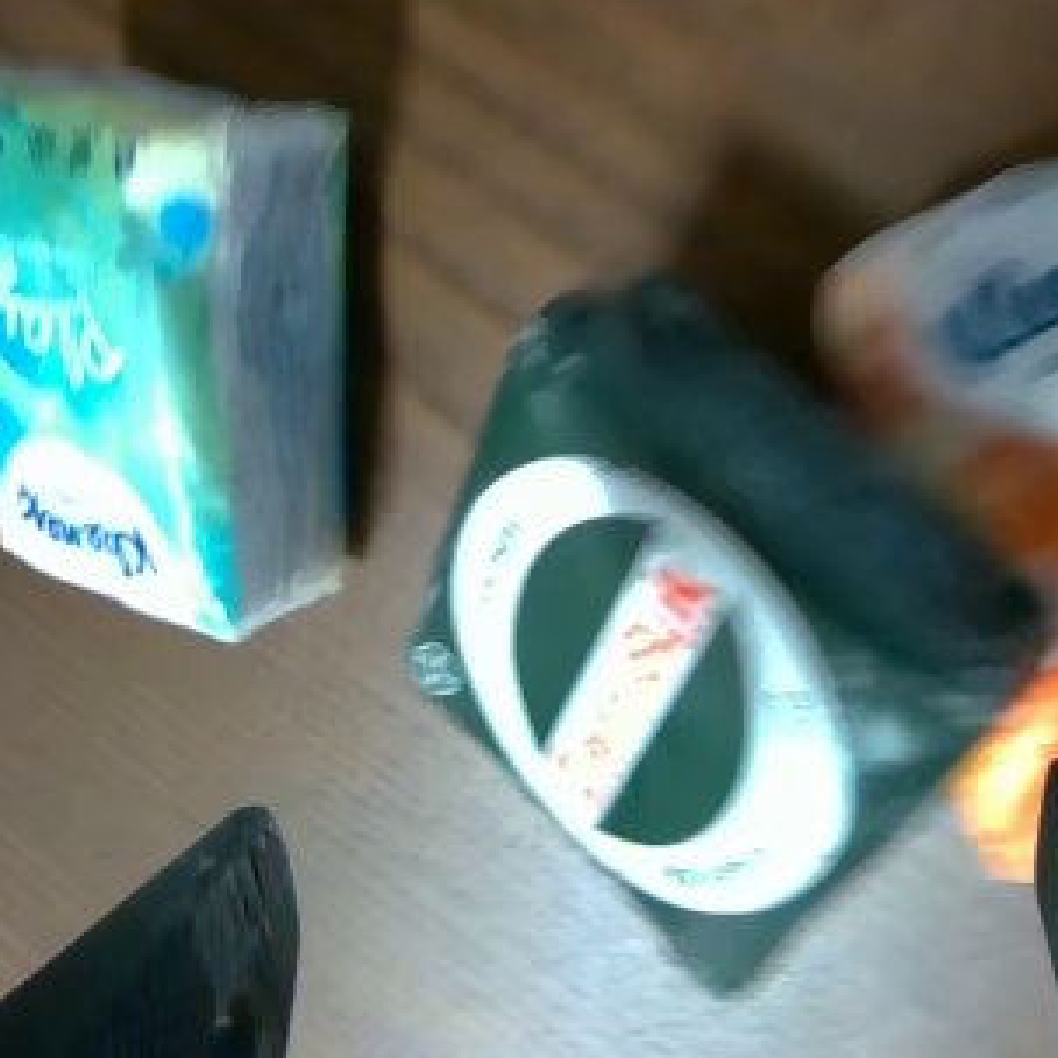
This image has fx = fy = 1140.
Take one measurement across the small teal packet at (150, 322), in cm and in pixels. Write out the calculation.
Real span ≈ 7.4 cm
Endpoints: (150, 78), (150, 612)
Span in the image = 612 - 78 = 534 px
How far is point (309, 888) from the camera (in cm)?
20.9
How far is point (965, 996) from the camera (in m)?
0.16
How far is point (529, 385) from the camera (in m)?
0.12
